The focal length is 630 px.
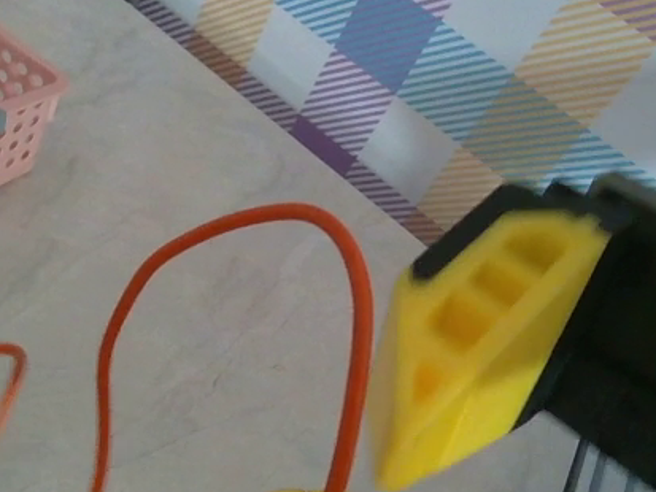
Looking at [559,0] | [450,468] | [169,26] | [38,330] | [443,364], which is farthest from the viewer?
[169,26]

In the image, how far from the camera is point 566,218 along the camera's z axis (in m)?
0.130

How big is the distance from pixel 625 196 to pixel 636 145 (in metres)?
0.493

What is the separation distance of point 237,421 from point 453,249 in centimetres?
29.6

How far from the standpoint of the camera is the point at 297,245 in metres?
0.544

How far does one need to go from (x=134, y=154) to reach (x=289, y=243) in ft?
0.499

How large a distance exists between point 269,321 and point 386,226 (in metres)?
0.212

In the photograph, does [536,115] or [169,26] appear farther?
[169,26]

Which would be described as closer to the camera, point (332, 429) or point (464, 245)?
point (464, 245)

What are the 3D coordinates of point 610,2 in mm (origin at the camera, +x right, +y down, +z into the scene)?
(243, -209, 559)

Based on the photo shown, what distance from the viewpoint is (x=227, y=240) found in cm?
50.7

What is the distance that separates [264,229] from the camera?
539 millimetres

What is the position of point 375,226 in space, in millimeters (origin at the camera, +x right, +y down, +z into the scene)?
(47, -19, 624)

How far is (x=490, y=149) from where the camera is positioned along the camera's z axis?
0.654 meters

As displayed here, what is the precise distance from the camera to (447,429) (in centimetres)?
11.2

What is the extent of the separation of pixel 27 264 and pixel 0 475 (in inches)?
5.78

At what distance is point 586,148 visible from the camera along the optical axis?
0.608 m

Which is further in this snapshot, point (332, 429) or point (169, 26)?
point (169, 26)

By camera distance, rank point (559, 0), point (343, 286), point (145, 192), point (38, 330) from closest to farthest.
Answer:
point (38, 330), point (145, 192), point (343, 286), point (559, 0)

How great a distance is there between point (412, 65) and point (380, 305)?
27.1 cm

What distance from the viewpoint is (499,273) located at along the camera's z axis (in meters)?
0.123

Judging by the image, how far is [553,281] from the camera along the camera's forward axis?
11.9cm

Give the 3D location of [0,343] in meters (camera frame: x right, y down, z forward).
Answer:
(-0.190, 0.057, 0.350)
